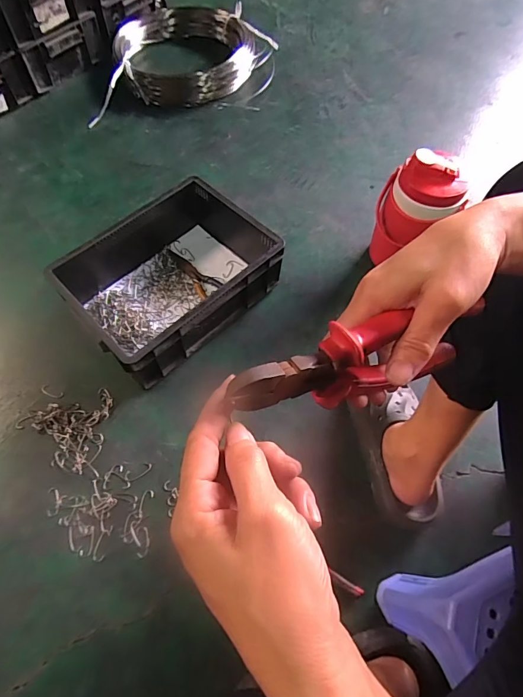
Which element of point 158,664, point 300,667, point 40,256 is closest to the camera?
point 300,667

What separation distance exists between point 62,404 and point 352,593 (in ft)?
1.698

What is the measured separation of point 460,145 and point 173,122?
722mm

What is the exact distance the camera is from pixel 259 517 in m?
0.166

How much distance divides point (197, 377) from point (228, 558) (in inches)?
21.25

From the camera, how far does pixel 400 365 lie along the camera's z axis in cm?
23.6

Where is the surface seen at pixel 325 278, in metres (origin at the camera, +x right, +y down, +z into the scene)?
(0.122, -0.138, 0.803)

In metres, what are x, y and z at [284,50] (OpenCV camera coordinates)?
(0.061, -0.836, 1.139)

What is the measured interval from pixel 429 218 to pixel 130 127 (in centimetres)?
78.3

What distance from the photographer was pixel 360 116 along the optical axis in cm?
104.7

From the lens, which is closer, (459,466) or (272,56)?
(459,466)

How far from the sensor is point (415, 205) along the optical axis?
663 millimetres

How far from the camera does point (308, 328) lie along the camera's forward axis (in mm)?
750

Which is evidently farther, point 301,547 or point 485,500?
point 485,500

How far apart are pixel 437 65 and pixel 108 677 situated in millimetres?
1540

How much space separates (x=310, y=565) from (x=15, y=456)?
0.621 metres

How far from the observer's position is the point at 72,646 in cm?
51.2

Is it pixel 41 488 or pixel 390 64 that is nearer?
pixel 41 488

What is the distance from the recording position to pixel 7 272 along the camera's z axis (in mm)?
797

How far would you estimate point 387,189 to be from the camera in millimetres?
712

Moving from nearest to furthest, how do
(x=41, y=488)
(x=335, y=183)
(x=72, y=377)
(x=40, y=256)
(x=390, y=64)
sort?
(x=41, y=488)
(x=72, y=377)
(x=40, y=256)
(x=335, y=183)
(x=390, y=64)

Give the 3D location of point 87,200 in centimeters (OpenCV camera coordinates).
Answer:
(-40.3, -34.0, 91.1)

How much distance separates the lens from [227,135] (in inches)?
39.84
